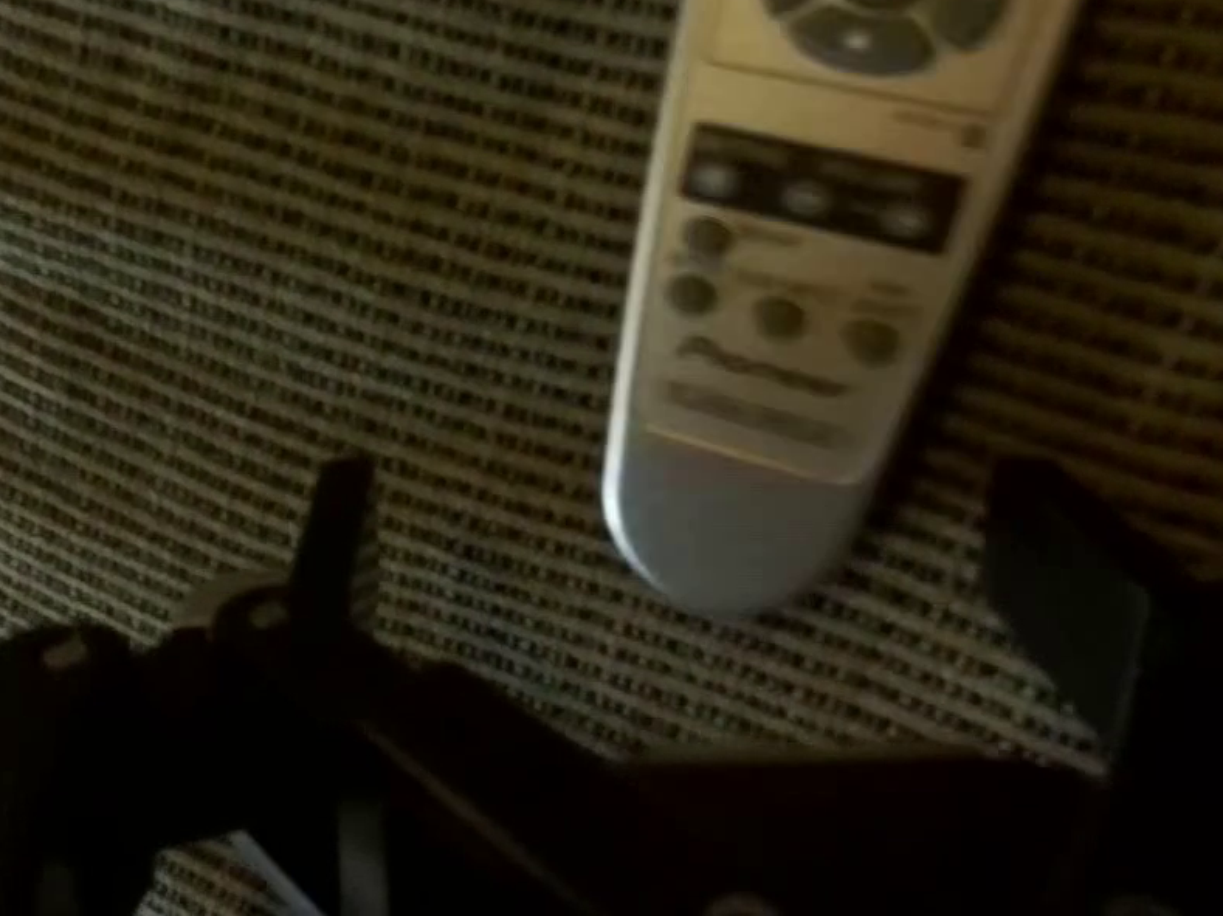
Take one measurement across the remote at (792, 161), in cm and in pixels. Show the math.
True span: about 4.3 cm
Endpoints: (661, 117), (990, 227)
Apparent span = sqrt((990 - 661)^2 + (227 - 117)^2) = 347 px
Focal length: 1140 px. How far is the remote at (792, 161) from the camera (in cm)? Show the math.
Depth = focal length * true span / apparent span = 1140 * 4.3 / 347 = 14.1 cm
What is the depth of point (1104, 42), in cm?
14.2
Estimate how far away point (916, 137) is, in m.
0.139
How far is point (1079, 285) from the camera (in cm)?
15.0
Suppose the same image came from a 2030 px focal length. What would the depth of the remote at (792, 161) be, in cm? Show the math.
Depth = focal length * true span / apparent span = 2030 * 4.3 / 347 = 25.2 cm
